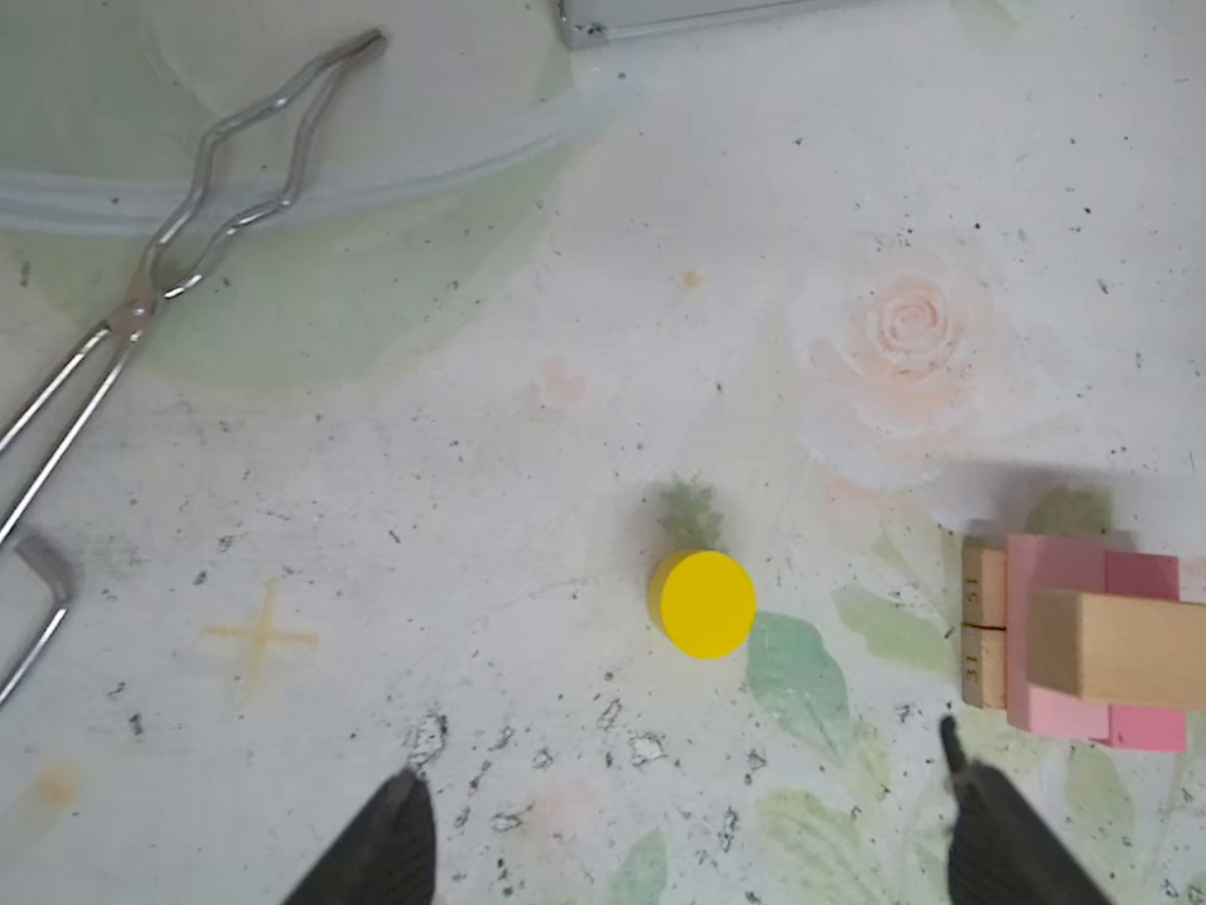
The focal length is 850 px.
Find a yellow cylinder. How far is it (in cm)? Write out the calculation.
Pixel: (707, 603)
Endpoints: (647, 605), (757, 605)
Size in pixels = 757 - 647 = 110 px
Actual size ≈ 3.4 cm
Distance from the camera = focal length × actual size / size in pixels = 850 × 3.4 / 110 = 26.3 cm
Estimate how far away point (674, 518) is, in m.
0.296
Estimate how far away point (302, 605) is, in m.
0.268
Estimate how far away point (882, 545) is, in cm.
30.9
